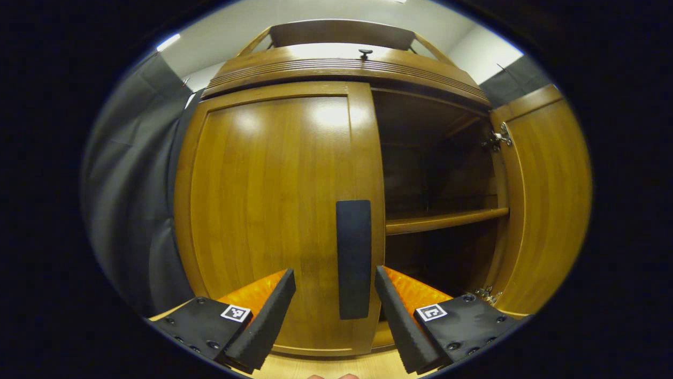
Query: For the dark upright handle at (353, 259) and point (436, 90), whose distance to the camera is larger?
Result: point (436, 90)
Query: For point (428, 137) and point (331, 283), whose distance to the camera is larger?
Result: point (428, 137)
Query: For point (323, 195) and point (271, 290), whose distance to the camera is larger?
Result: point (323, 195)
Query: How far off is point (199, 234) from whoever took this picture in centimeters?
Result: around 16.5 cm
